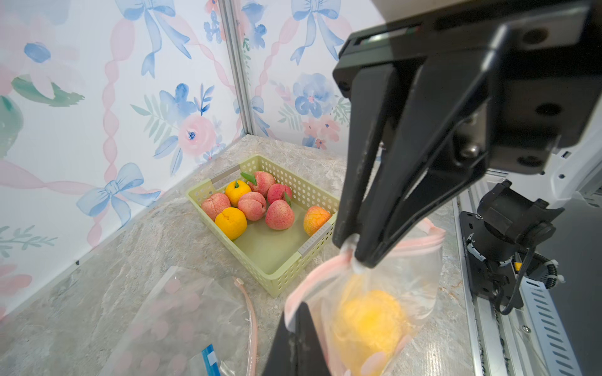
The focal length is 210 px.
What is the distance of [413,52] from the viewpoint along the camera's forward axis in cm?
8.4

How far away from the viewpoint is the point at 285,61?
0.679 m

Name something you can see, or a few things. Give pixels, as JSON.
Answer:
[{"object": "clear plastic zip-top bag", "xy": [420, 266]}, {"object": "yellow peach", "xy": [367, 319]}]

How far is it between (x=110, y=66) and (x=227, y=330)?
0.552m

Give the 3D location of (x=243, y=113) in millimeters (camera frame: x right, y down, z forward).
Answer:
(-212, -287, 834)

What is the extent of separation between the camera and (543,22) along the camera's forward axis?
6.5 cm

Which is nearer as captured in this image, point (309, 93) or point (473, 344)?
point (473, 344)

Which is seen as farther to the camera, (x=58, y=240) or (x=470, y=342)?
(x=58, y=240)

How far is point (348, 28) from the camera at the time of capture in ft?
1.837

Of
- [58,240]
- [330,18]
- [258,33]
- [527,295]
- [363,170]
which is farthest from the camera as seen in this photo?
[258,33]

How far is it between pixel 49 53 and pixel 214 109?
383mm

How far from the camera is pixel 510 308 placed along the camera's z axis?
0.330m

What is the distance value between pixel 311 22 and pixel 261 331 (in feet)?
2.319

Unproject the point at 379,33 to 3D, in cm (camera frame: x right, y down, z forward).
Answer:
(4.1, -7.2, 10.3)

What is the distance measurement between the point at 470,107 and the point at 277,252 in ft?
1.348

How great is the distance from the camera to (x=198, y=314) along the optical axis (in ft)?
1.161

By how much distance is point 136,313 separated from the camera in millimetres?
359

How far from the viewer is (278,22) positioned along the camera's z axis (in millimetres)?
626
